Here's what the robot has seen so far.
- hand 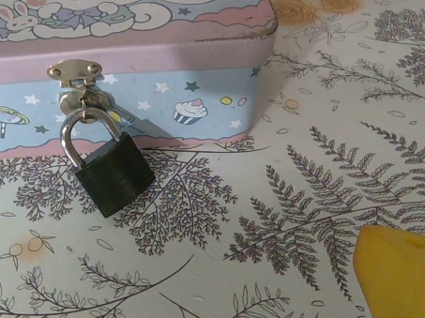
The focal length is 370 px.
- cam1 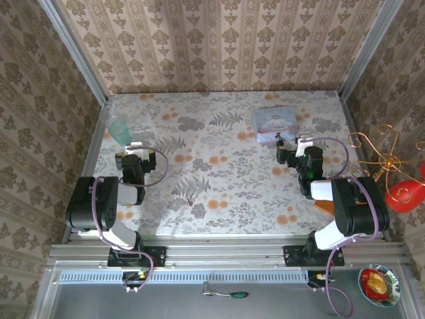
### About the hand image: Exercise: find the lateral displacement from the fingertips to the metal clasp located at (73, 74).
Left: 1.6 inches.

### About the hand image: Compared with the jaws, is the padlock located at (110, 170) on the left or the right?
Left.

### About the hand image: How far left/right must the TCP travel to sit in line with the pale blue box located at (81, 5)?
Left: 1.6 inches.

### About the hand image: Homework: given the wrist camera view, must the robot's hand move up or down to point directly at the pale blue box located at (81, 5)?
Up.

